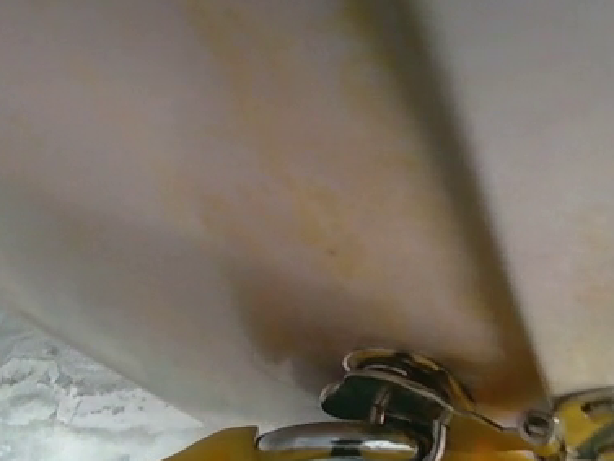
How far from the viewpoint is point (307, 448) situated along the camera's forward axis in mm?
80

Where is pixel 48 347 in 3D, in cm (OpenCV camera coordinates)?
(-5.7, 2.6, 14.4)

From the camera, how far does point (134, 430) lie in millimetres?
160

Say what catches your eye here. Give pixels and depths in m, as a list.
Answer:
- tiny padlock (339, 445): 0.078 m

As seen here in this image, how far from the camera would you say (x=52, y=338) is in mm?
144

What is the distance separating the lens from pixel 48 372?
0.144m

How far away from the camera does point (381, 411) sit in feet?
0.261

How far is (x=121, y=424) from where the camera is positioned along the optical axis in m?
0.157

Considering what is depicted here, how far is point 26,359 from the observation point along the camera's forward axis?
14.1 cm

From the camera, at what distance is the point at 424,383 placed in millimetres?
79
